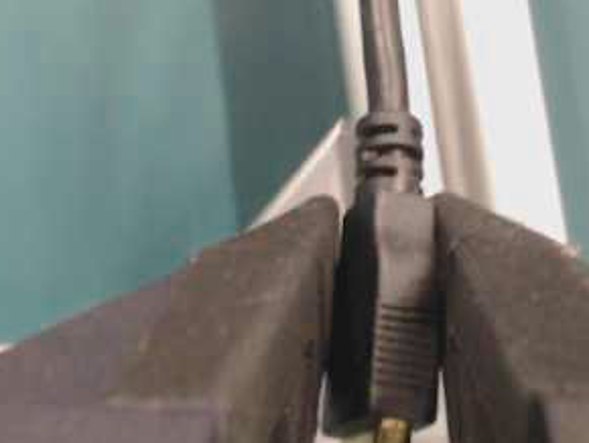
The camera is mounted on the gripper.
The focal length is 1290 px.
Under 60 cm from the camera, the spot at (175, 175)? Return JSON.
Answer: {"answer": true}
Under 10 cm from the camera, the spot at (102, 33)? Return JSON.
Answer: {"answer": false}
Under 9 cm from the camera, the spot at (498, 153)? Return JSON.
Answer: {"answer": false}
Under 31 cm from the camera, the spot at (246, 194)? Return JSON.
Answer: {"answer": true}
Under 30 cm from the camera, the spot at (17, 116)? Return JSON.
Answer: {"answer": true}
